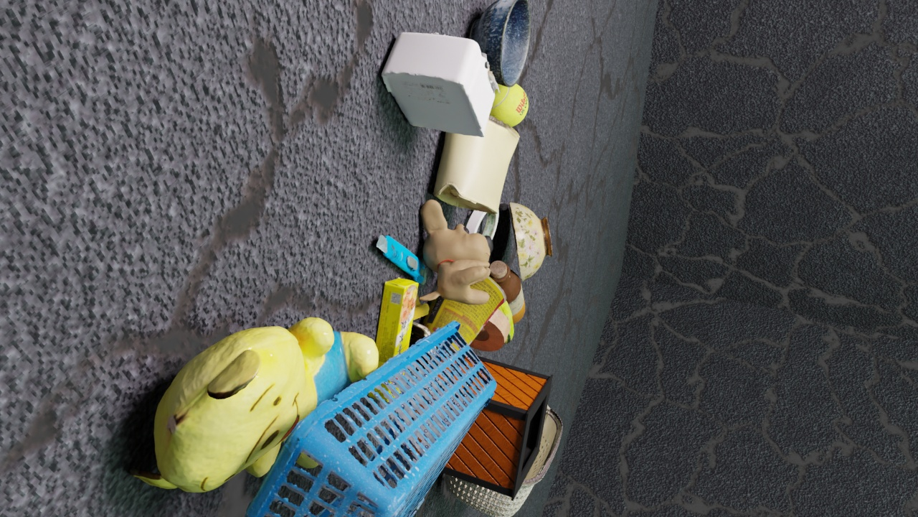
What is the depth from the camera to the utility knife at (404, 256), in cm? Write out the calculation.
Edge pixels: (377, 238), (426, 276)
Physical size across the line of sight ~ 7.5 cm
Size in pixels = sqrt((426 - 377)**2 + (276 - 238)**2) = 62 px
Focal length ~ 660 px
Distance = focal length * physical size / size in pixels = 660 * 7.5 / 62 = 79.8 cm
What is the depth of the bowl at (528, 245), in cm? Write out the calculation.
Edge pixels: (515, 202), (525, 280)
Physical size across the line of sight ~ 14.0 cm
Size in pixels = sqrt((525 - 515)**2 + (280 - 202)**2) = 79 px
Distance = focal length * physical size / size in pixels = 660 * 14.0 / 79 = 117.0 cm
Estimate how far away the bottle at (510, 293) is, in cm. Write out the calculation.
Edge pixels: (493, 261), (522, 318)
Physical size across the line of sight ~ 11.3 cm
Size in pixels = sqrt((522 - 493)**2 + (318 - 261)**2) = 64 px
Distance = focal length * physical size / size in pixels = 660 * 11.3 / 64 = 116.5 cm
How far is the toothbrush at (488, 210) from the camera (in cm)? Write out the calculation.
Edge pixels: (469, 212), (508, 207)
Physical size across the line of sight ~ 6.4 cm
Size in pixels = sqrt((508 - 469)**2 + (212 - 207)**2) = 39 px
Distance = focal length * physical size / size in pixels = 660 * 6.4 / 39 = 108.3 cm
